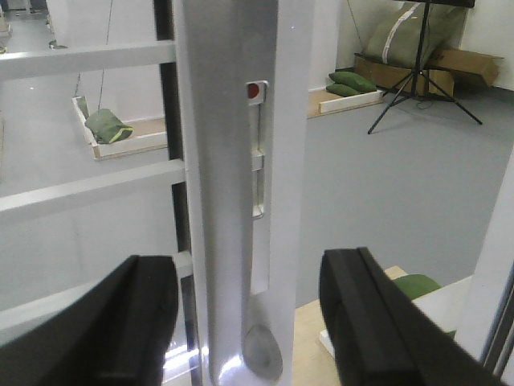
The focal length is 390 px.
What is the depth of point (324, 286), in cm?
10.9
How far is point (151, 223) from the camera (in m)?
0.257
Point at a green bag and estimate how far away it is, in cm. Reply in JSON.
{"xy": [108, 129], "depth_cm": 22.8}
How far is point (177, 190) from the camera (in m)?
0.256
